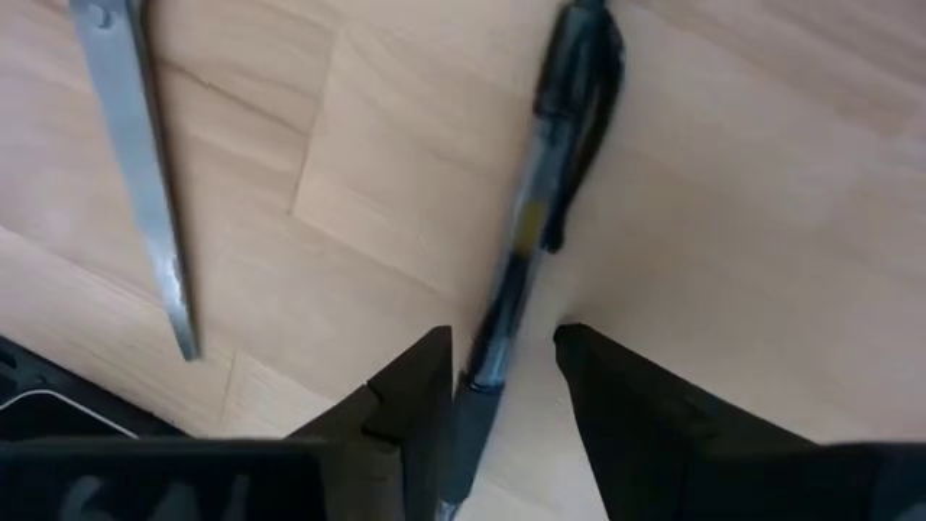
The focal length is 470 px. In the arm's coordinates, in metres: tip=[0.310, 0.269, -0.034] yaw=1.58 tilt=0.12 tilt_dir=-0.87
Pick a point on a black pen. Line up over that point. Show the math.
Black pen: at (580, 81)
Where the gripper would land: (510, 342)
Error right in the image ~ 0.010 m
Error up in the image ~ 0.057 m
Image right, in the arm's axes = (cos(yaw), sin(yaw)) = (cos(1.58), sin(1.58)) = (-0.009, 1.000)
Image up, in the arm's axes = (-sin(yaw), cos(yaw)) = (-1.000, -0.009)
Move = error right * image right + error up * image up = 0.010 * (-0.009, 1.000) + 0.057 * (-1.000, -0.009) = (-0.057, 0.009) m
New position = tip + move = (0.310, 0.269) + (-0.057, 0.009) = (0.253, 0.278) m
Distance to move = sqrt((-0.057)**2 + 0.009**2) = 0.058 m
Lined up already (within 0.02 m)? 0.058 >= 0.02, so no
